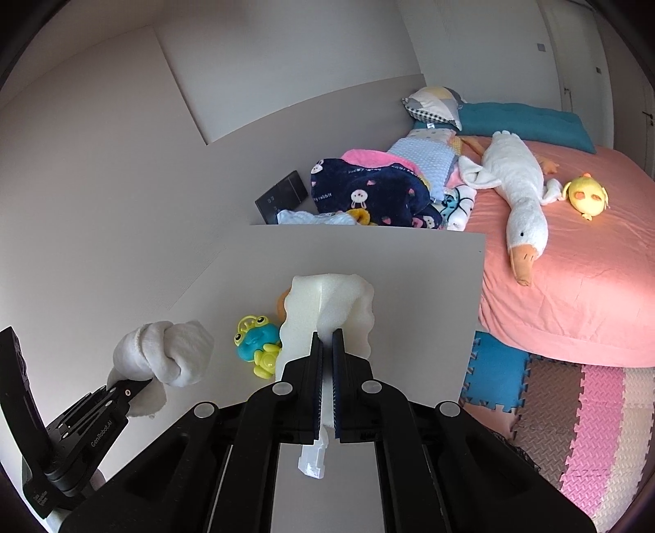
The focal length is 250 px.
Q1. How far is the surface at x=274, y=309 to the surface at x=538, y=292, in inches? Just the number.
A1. 28.4

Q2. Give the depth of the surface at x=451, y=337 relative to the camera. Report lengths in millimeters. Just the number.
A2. 217

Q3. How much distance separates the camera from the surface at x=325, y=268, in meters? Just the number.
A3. 0.355

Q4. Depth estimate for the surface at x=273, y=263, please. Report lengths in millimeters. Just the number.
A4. 412

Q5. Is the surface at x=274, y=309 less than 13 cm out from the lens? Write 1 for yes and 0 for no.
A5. 0

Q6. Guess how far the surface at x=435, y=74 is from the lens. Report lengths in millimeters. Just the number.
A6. 1785

